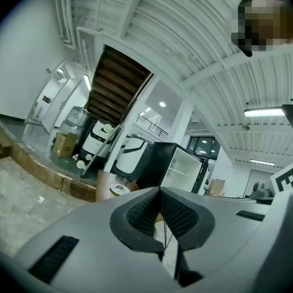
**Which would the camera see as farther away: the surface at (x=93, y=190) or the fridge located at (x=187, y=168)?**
surface at (x=93, y=190)

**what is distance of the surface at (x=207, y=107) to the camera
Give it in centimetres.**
272.5

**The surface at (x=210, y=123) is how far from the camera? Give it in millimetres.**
2972

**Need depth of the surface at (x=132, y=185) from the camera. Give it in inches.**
38.6

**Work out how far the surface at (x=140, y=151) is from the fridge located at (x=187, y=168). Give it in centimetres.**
160.5

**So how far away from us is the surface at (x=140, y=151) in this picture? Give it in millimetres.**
2467

